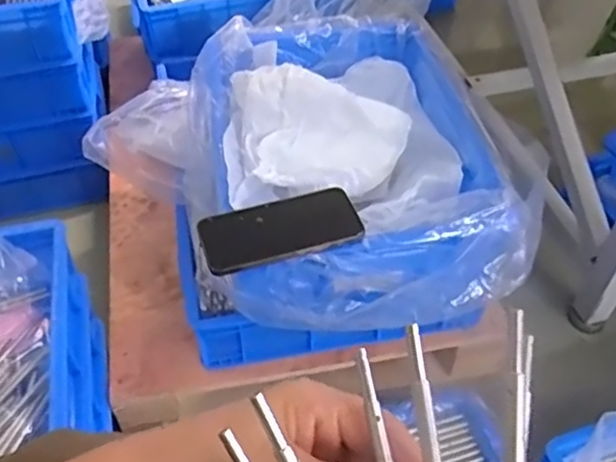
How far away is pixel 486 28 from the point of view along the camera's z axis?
1.94 metres

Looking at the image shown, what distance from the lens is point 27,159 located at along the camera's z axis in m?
1.11

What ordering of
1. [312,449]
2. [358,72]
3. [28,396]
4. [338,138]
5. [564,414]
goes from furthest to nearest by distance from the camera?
[564,414], [358,72], [338,138], [28,396], [312,449]

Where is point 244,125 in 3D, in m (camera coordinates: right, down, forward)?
(-0.075, -0.125, 0.745)

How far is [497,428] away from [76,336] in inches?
21.14

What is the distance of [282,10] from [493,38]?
107.9 centimetres

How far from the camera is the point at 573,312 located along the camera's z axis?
1043 millimetres

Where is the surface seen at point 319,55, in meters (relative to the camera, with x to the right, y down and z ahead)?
(0.016, -0.249, 0.904)

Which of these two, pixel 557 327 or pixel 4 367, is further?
pixel 557 327

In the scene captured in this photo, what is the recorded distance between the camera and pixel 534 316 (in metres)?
1.09

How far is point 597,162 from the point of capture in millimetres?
1140

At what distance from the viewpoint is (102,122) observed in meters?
0.96

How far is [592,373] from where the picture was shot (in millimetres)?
1022

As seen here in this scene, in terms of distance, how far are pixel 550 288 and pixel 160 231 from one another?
66.3 centimetres

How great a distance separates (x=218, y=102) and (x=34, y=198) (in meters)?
0.55

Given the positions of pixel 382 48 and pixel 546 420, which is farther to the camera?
pixel 546 420

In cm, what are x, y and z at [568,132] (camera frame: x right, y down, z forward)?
(40.4, -15.3, 100.2)

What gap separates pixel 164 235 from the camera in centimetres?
103.2

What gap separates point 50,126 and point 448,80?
2.176ft

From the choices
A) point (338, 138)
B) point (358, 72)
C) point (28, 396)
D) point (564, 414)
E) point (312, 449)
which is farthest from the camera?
point (564, 414)

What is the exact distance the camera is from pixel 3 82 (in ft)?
3.26

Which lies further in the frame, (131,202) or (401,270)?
(131,202)

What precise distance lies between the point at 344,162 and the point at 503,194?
189 mm
